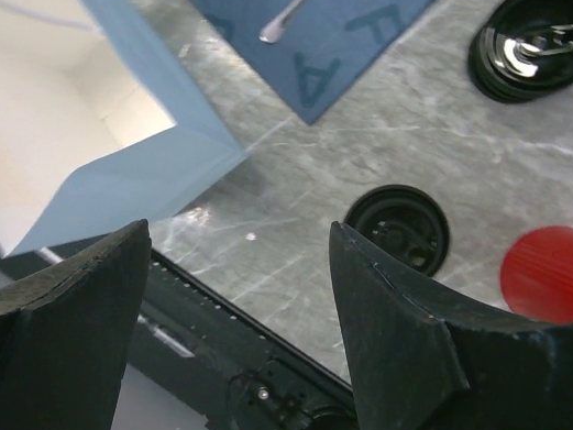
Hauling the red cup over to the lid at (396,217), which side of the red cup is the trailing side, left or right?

right

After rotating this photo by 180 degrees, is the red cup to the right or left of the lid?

left

